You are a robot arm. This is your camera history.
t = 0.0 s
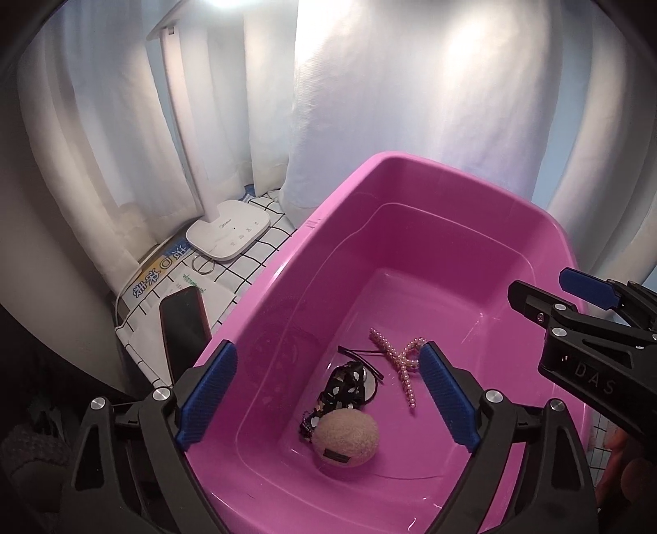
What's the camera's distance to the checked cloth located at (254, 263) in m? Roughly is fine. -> ~0.41 meters
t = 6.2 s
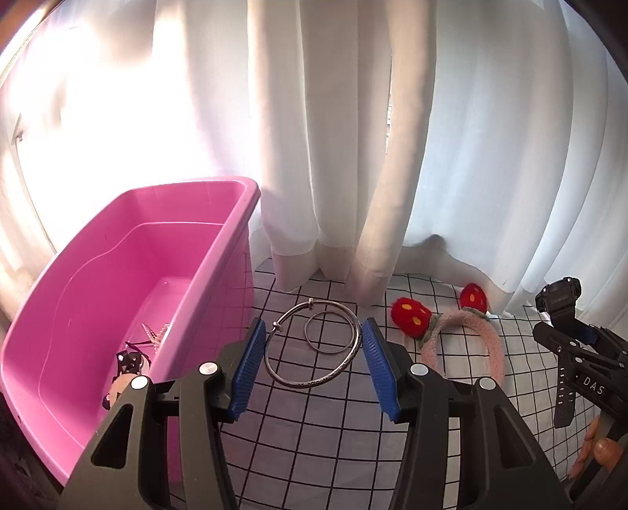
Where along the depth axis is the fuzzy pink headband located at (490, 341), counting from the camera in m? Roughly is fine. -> ~0.28 meters
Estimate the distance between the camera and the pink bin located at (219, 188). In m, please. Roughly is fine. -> ~0.28 meters
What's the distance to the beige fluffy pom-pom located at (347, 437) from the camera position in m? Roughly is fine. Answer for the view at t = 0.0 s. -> ~0.20 meters
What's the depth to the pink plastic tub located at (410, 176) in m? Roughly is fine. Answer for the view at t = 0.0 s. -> ~0.27 meters
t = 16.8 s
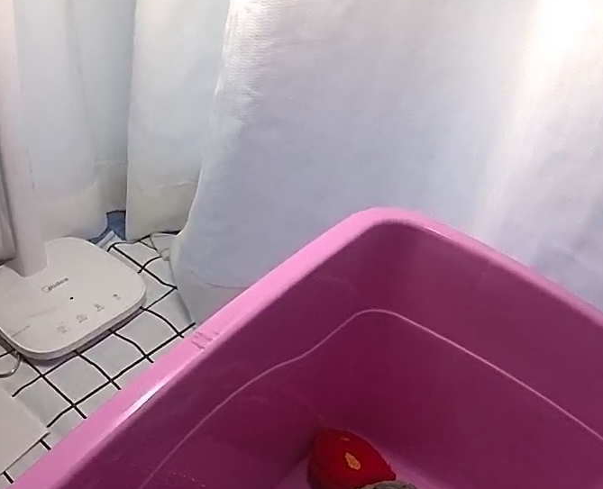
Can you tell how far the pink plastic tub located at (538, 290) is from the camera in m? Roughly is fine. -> ~0.29 meters
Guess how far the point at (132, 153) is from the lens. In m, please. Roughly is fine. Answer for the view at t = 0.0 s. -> ~0.29 meters
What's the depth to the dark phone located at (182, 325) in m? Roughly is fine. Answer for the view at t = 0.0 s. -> ~0.33 meters
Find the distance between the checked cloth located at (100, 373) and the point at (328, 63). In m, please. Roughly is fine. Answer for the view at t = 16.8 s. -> ~0.31 meters
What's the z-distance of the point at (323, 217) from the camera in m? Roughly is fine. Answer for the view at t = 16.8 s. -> ~0.41 meters
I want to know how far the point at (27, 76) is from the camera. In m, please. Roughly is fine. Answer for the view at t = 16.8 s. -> ~0.44 meters
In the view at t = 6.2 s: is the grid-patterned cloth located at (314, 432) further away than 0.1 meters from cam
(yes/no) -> yes
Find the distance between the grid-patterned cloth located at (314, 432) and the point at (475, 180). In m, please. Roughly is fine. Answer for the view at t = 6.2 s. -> ~0.38 meters
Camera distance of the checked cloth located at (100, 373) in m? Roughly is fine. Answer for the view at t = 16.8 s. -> ~0.44 meters
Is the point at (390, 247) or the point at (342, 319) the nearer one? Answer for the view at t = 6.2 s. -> the point at (390, 247)
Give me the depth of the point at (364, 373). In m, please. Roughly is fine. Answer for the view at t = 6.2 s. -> ~0.28 meters
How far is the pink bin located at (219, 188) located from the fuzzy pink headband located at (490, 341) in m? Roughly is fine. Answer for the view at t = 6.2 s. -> ~0.45 meters
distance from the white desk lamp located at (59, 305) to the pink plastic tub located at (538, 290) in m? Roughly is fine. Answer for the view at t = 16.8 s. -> ~0.40 meters
